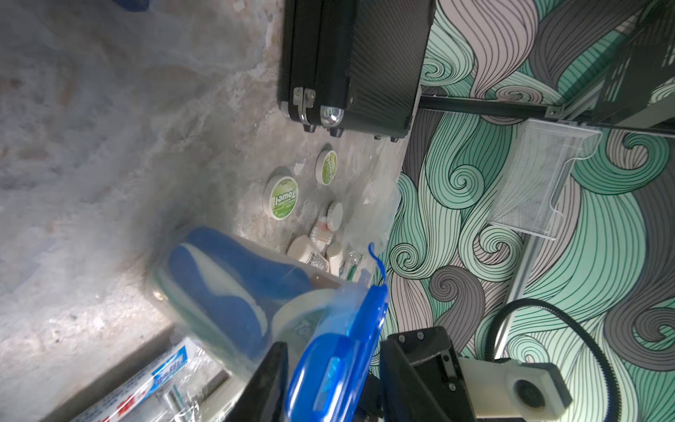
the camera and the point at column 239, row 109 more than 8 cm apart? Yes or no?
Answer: yes
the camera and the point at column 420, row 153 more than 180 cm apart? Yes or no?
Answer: no
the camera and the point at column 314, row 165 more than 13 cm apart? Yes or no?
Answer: yes
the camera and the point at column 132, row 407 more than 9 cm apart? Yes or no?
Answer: yes
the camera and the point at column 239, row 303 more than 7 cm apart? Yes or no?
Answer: yes
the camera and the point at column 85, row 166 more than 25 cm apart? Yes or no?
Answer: no
